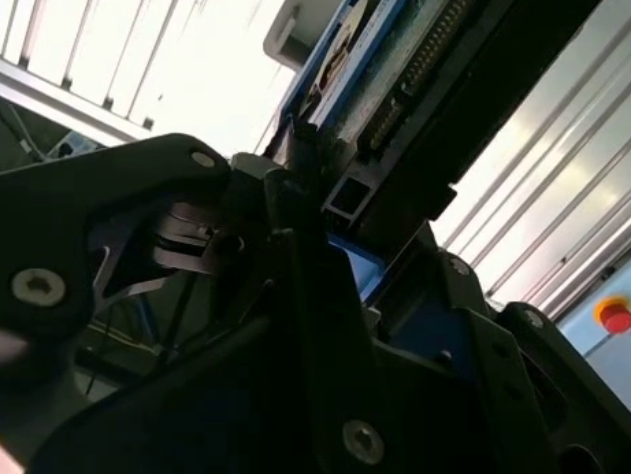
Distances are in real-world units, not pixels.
> Tell me the distance between pixel <383, 152> and pixel <560, 296>.
Just about 54.9 cm.
> In three-dimensional space, how far apart are pixel <166, 99> and pixel <363, 210>?
They're about 41.2 cm apart.
> Check whether the distance from the camera to pixel <166, 99> is below 90 cm.
Yes.
> What's the distance from my viewpoint to pixel <575, 122>?
About 49.0 cm.
> If you stretched a string from pixel <575, 122> straight to pixel <262, 297>, how long would it be?
About 48.0 cm, straight-line.
> Of pixel <258, 6> and pixel <560, 296>, is the latter farther from the camera?
Yes.
> How much deeper does pixel <363, 210> sit in the image than pixel <262, 297>?
Roughly 3.3 cm.
> Camera distance of pixel <383, 152>?
It's roughly 12.2 cm from the lens.
